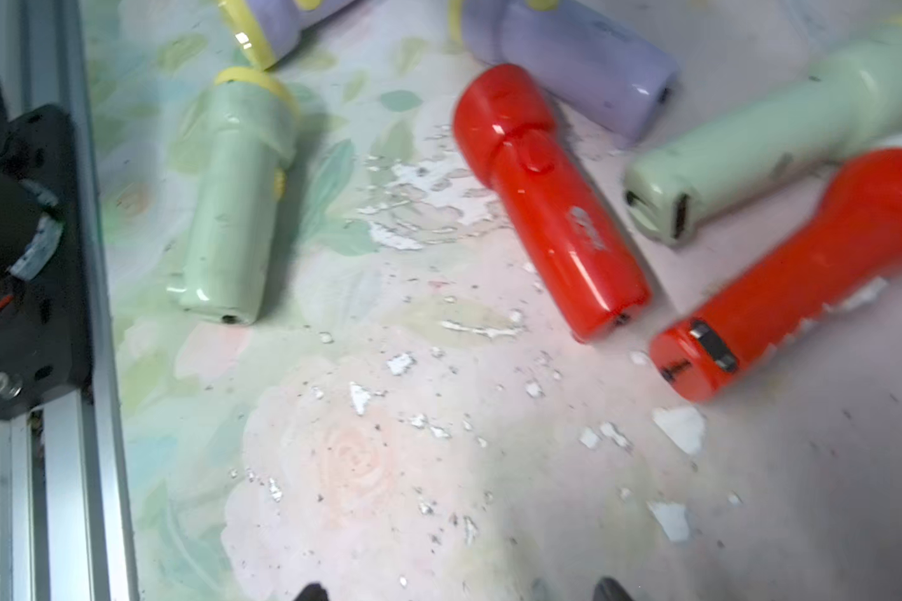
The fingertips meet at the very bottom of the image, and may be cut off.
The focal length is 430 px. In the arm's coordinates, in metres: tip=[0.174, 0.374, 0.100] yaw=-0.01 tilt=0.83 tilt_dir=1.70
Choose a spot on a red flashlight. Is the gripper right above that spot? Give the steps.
Red flashlight: at (520, 163)
Spot straight below the gripper: (479, 565)
Error right in the image ≈ 0.023 m
Error up in the image ≈ 0.149 m
Image right, in the arm's axes = (cos(yaw), sin(yaw)) = (cos(-0.01), sin(-0.01)) = (1.000, -0.010)
Image up, in the arm's axes = (-sin(yaw), cos(yaw)) = (0.010, 1.000)
Move = error right × image right + error up × image up = 0.023 × (1.000, -0.010) + 0.149 × (0.010, 1.000) = (0.024, 0.149) m
New position = tip + move = (0.174, 0.374) + (0.024, 0.149) = (0.198, 0.523) m
Length of the move = √(0.024² + 0.149²) = 0.151 m
Lined up (within 0.02 m)? 0.151 ≥ 0.02, so no
